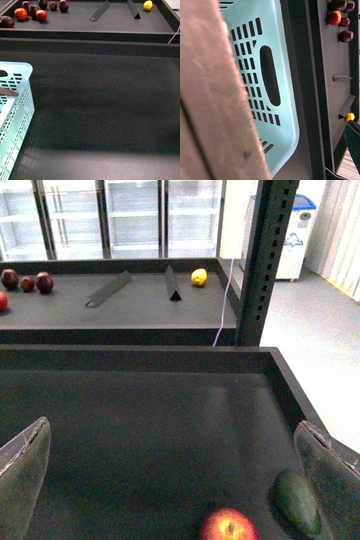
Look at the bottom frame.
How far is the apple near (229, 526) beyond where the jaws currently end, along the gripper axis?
Estimated 7 inches.
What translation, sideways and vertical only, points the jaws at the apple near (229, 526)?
4 inches to the right and 13 inches down.
